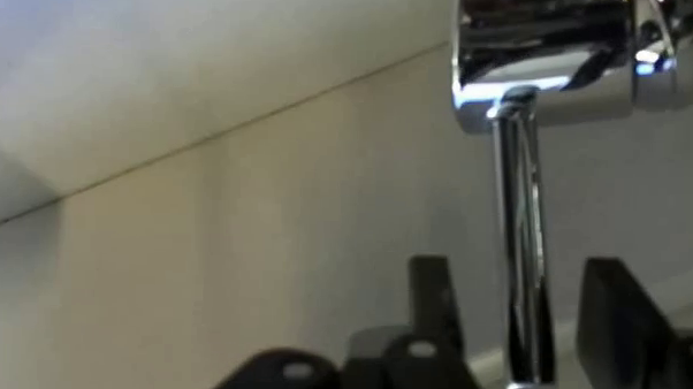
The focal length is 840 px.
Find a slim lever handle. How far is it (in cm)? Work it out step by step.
Location: (512, 119)
Opposite edges: (512, 97), (531, 388)
Size in the image = √((531 - 512)² + (388 - 97)²) = 292 px
Actual size ≈ 5.9 cm
Distance = focal length · actual size / size in the image = 840 · 5.9 / 292 = 17.0 cm
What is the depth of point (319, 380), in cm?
11.7
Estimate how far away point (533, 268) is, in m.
0.164
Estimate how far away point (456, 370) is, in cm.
12.3
